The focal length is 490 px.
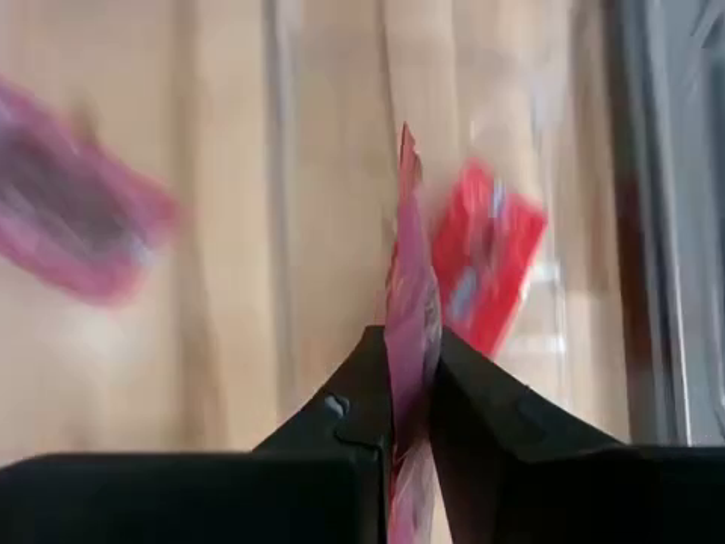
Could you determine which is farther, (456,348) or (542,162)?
(542,162)

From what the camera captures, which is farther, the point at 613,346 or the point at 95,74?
the point at 613,346

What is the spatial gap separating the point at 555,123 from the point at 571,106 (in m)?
0.015

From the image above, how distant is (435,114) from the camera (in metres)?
0.255

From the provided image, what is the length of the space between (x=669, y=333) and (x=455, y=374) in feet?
0.774

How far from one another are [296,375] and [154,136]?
0.414 feet

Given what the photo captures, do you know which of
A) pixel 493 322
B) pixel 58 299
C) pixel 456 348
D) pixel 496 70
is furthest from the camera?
pixel 496 70

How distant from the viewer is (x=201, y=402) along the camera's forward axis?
220mm

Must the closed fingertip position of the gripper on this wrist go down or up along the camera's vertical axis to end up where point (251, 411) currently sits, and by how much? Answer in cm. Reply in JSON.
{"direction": "down", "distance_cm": 4.5}

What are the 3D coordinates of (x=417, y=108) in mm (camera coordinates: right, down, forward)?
(28, -85, 253)

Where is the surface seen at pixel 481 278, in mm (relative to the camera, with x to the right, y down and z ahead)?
(59, 3, 243)

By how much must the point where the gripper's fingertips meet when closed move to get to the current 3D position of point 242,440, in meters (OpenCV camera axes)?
(-0.067, 0.058, 0.114)

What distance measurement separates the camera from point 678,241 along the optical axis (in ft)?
0.867

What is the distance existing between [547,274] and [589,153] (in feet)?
0.247

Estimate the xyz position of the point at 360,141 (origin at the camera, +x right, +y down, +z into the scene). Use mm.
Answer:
(-1, -65, 245)

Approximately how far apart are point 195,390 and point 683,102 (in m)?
0.304

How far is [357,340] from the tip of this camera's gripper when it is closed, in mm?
131

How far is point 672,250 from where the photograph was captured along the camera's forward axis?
263 mm

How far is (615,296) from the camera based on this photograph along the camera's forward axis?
274 millimetres

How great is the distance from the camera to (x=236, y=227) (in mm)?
228

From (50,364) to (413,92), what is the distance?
0.687 ft

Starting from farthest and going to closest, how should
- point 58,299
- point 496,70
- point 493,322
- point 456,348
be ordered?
point 496,70 > point 493,322 > point 58,299 > point 456,348

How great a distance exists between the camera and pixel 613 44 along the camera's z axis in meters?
0.280

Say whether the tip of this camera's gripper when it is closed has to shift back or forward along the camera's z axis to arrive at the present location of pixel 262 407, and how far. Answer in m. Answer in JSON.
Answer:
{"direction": "forward", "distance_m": 0.117}

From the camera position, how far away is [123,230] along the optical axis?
0.215m

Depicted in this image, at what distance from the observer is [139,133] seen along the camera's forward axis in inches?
8.71

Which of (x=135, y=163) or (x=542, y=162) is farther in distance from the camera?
(x=542, y=162)
